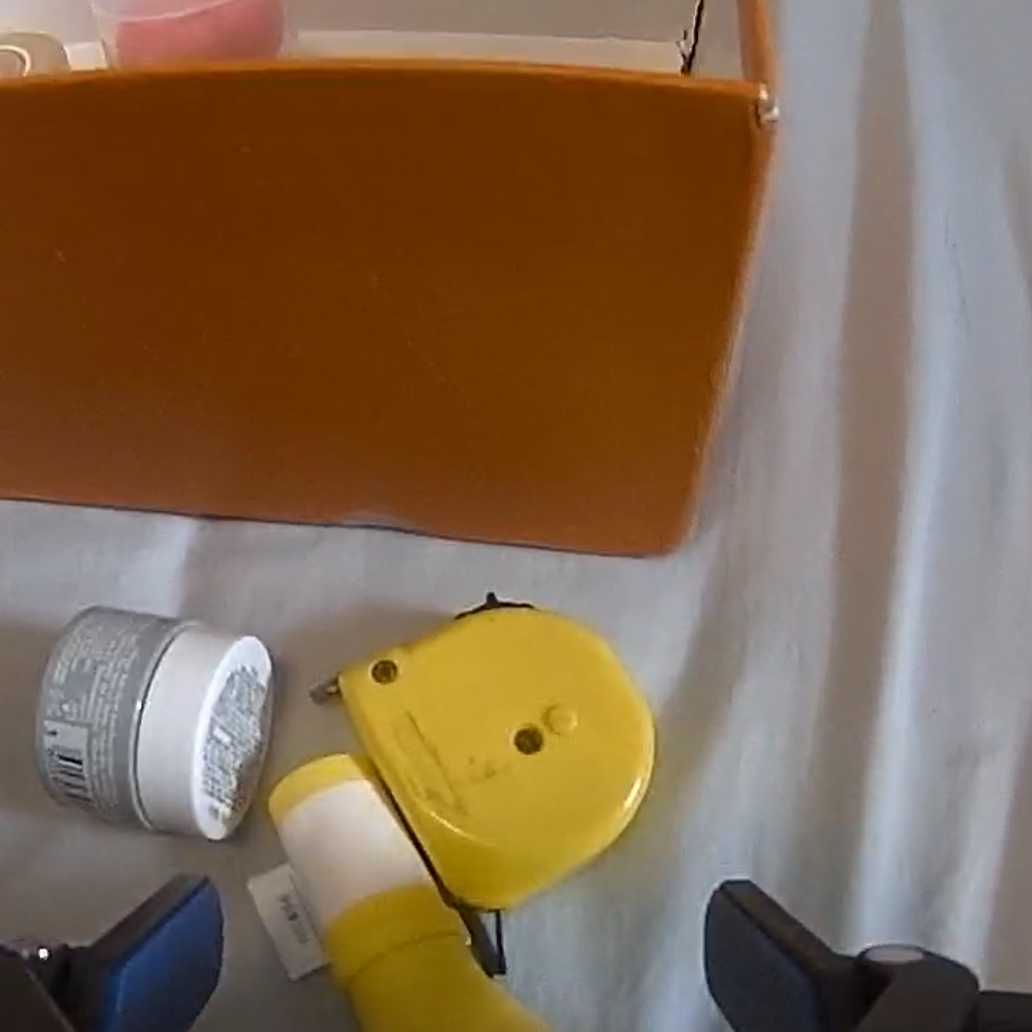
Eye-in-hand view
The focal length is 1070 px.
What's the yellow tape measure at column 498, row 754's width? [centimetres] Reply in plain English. The yellow tape measure at column 498, row 754 is roughly 4.7 cm across.
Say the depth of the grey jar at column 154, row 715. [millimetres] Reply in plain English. The distance from the camera to the grey jar at column 154, row 715 is 174 mm.
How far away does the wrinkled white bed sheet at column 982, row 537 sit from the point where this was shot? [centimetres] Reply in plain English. The wrinkled white bed sheet at column 982, row 537 lies at roughly 22.3 cm from the camera.
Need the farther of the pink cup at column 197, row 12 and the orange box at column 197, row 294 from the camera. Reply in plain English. In this photo, of the pink cup at column 197, row 12 and the orange box at column 197, row 294, the more distant one is the pink cup.
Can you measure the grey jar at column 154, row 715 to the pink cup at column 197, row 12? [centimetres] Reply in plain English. Straight-line distance, the grey jar at column 154, row 715 to the pink cup at column 197, row 12: 20.2 cm.
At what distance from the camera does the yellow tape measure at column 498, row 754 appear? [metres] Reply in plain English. Relative to the camera, the yellow tape measure at column 498, row 754 sits at a depth of 0.185 m.
